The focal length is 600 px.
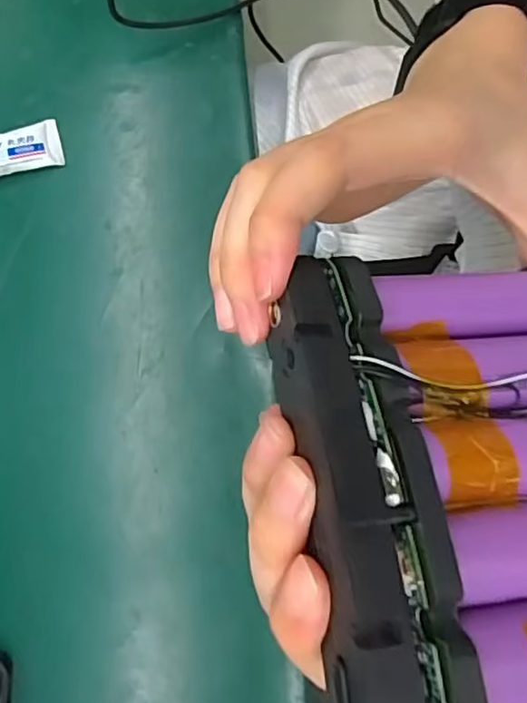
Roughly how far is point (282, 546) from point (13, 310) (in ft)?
1.127

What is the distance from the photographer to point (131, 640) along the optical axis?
461 millimetres

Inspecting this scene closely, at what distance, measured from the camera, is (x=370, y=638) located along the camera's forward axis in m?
0.152

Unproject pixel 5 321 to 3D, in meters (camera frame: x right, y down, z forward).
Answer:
(-0.199, -0.024, 0.438)

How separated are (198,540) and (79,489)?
3.59 inches

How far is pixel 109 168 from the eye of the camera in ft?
1.433

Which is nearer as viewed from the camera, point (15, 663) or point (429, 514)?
point (429, 514)

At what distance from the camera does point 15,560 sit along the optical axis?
17.66 inches

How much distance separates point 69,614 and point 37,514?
0.232 ft

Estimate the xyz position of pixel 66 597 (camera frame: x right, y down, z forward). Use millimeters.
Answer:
(-145, 168, 454)

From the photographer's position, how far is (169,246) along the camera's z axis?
44.5 cm

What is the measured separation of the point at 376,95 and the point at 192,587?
394mm

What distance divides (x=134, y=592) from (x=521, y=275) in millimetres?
362

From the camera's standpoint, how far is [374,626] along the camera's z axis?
0.152 metres

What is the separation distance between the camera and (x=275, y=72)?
20.47 inches

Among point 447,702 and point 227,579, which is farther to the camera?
point 227,579

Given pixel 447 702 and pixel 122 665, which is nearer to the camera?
pixel 447 702

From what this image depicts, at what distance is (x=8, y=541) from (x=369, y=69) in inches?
18.47

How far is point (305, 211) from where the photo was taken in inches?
6.67

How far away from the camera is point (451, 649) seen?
0.525 ft

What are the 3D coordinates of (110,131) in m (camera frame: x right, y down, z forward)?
(-0.121, -0.173, 0.434)
